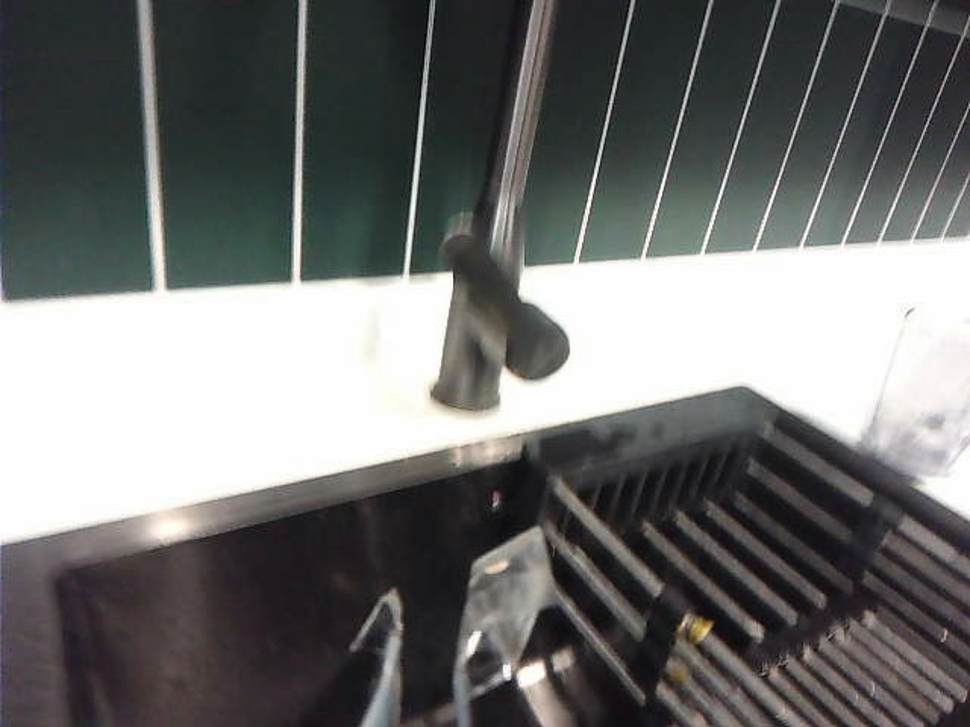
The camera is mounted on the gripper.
the way the basin at (228, 605) has to move sideways to be horizontally centred in the shot: right.
Considering only the image's vertical axis, the way the faucet at (485, 303) lies from the basin at (228, 605) is up.
The faucet at (485, 303), compared to the basin at (228, 605), appears on the right side in the image.
